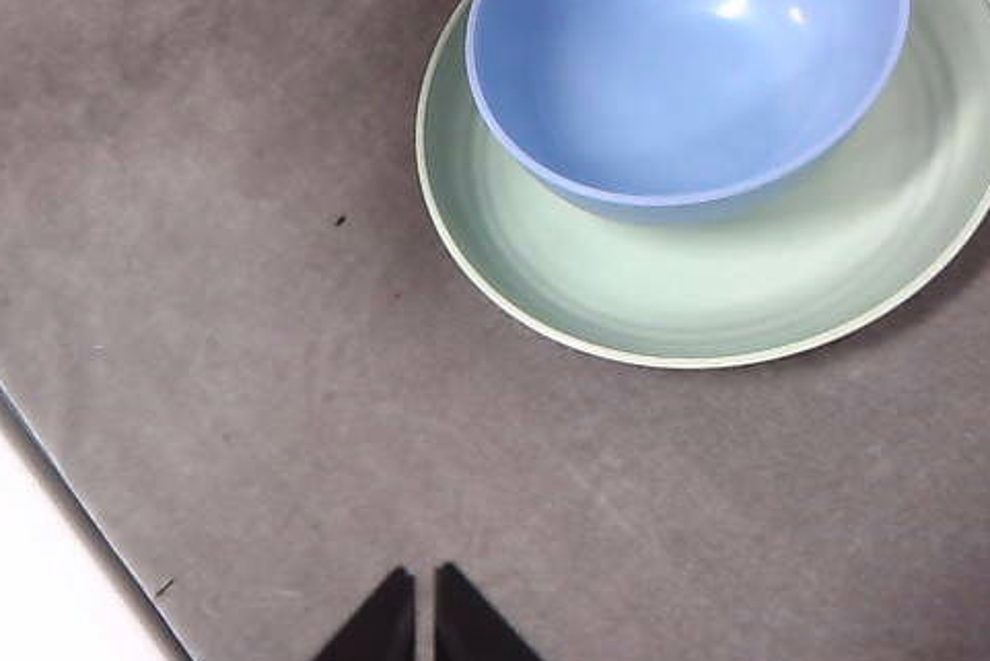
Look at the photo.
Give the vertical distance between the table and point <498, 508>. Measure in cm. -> 0.0 cm
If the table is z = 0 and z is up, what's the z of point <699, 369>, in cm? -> 1.5 cm
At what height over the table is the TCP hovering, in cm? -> 19.3 cm
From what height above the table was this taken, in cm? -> 31.5 cm
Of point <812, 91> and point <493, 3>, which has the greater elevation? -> point <493, 3>
